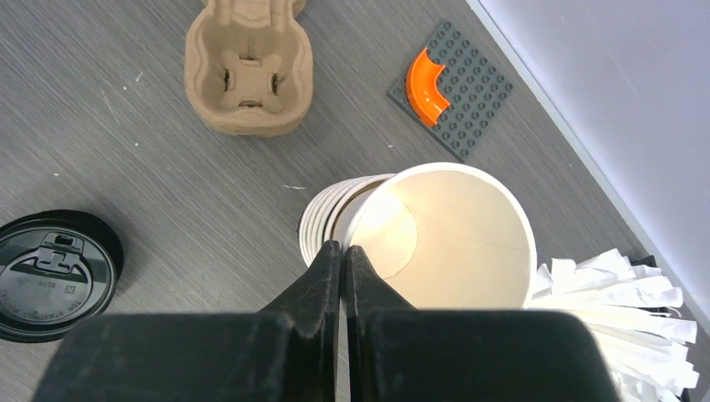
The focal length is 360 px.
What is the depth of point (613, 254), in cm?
23.5
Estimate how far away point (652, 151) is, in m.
0.456
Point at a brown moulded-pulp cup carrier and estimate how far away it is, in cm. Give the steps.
Location: (247, 45)
Opposite edges: (185, 68), (312, 68)
Span in pixels = 312 - 185 = 127 px
True span: about 10.6 cm
Distance from the camera = focal length * true span / span in pixels = 360 * 10.6 / 127 = 30.0 cm
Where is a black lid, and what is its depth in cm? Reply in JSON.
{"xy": [60, 246], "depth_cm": 28.6}
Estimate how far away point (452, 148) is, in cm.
44.4
